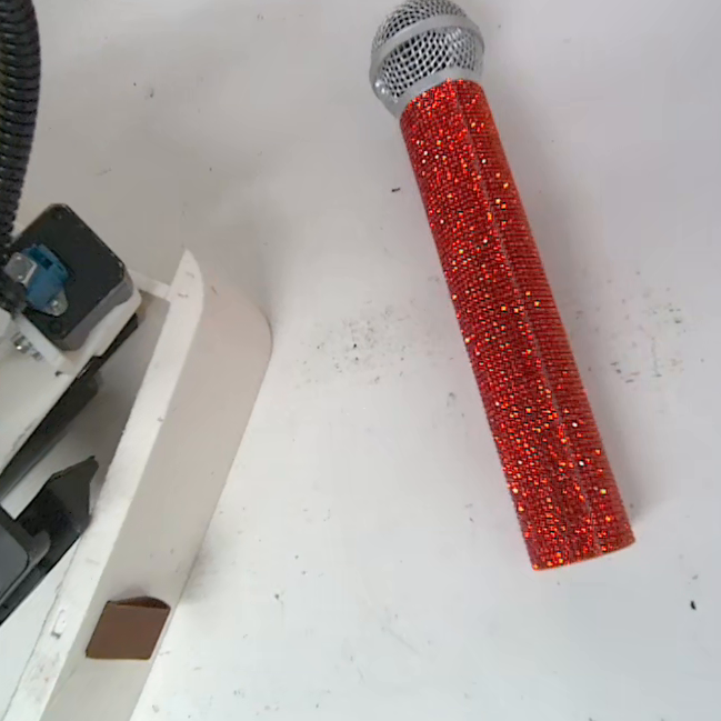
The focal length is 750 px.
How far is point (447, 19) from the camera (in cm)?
31.7
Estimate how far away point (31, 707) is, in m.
0.276
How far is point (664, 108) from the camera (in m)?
0.329
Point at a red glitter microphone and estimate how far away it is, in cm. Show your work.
Location: (428, 46)
Opposite edges: (409, 2), (579, 559)
Size in pixels = √((579 − 409)² + (559 − 2)²) = 582 px
True size ≈ 22.0 cm
Distance from the camera = focal length × true size ÷ size in pixels = 750 × 22.0 ÷ 582 = 28.4 cm
